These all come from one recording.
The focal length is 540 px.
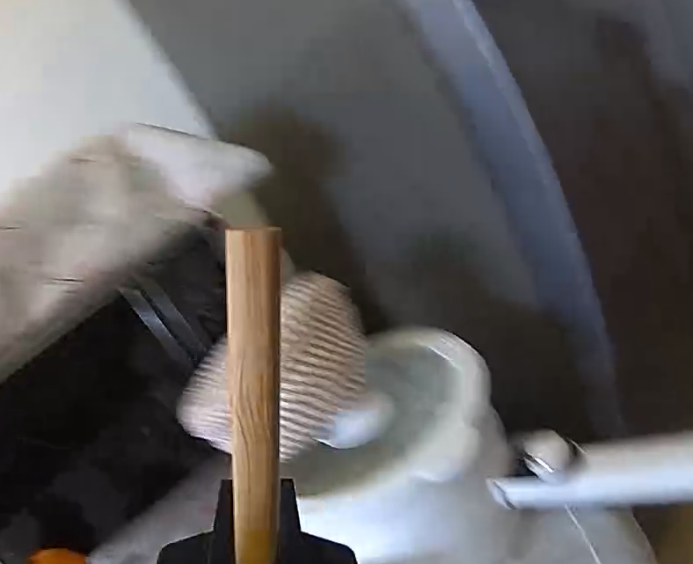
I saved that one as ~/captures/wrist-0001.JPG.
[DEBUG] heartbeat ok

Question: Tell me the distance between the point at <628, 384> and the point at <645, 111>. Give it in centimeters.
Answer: 30.2

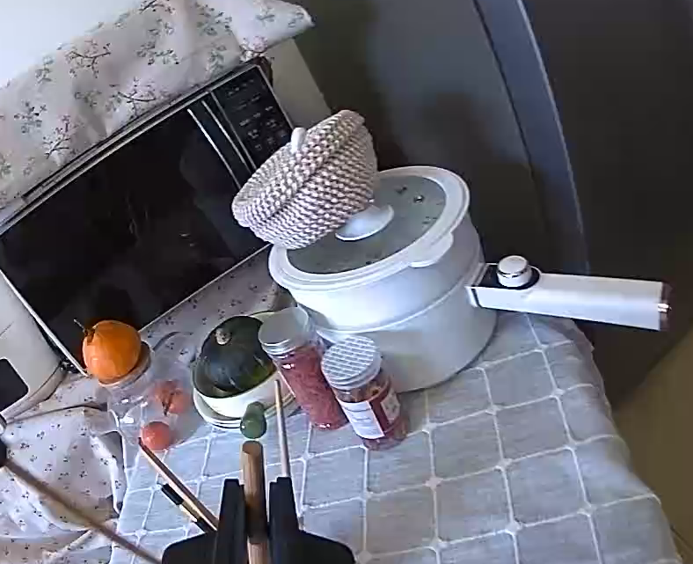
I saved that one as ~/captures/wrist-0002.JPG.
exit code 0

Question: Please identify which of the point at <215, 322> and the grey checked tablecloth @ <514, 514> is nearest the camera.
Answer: grey checked tablecloth @ <514, 514>

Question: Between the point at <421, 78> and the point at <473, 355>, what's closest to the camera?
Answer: point at <473, 355>

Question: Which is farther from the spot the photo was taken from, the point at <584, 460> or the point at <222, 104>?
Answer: point at <222, 104>

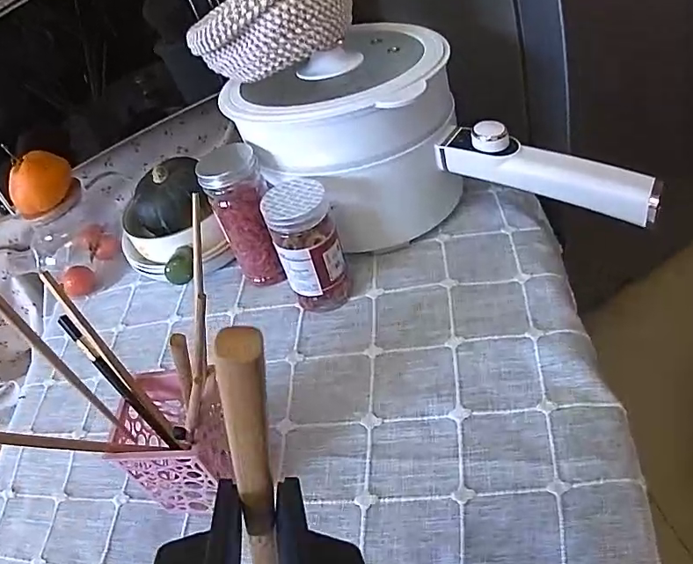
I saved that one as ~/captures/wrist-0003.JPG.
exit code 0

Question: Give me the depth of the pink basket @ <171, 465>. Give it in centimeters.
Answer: 34.2

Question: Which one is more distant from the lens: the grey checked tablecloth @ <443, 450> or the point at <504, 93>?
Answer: point at <504, 93>

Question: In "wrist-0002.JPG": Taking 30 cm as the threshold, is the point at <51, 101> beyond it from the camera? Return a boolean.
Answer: True

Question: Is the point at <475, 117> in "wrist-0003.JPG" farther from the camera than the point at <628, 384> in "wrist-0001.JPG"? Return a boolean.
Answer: True

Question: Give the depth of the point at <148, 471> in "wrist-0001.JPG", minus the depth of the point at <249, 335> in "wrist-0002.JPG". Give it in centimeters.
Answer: -8.7

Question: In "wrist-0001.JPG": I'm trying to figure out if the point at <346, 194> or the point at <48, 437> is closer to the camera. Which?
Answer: point at <48, 437>

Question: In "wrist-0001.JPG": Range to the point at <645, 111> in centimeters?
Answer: 52.9

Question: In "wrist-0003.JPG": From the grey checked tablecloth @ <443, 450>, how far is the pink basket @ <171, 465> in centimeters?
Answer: 20.3

